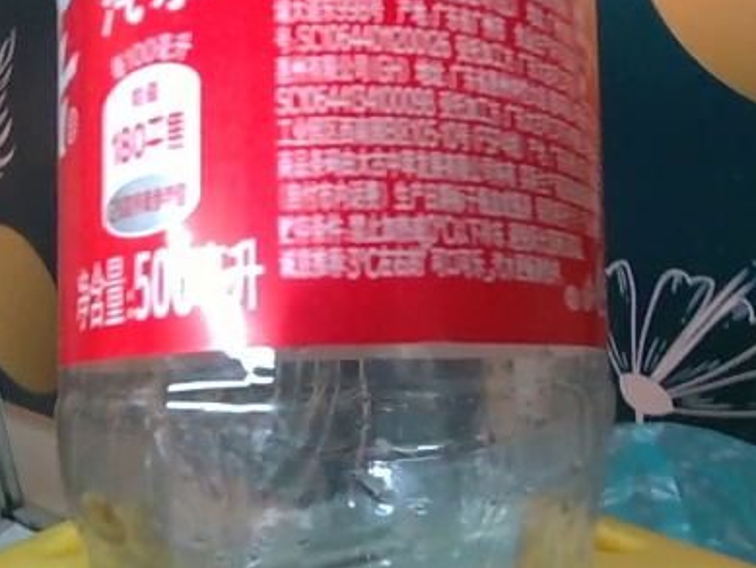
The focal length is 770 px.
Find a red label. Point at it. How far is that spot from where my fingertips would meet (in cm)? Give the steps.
Where the fingertips would meet: at (341, 550), depth ≈ 9.3 cm
Red label: at (331, 133), depth ≈ 6.9 cm
Forward = object depth − fingertip depth = 6.9 − 9.3 = -2.4 cm
Right of the fingertips ≈ -0.1 cm
Down from the fingertips ≈ -4.6 cm
Distance = √(forward² + right² + down²) = √((-2.4)² + (-0.1)² + (-4.6)²) = 5.2 cm
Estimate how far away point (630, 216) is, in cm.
39.1
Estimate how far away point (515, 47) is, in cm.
7.6
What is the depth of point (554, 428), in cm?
7.2
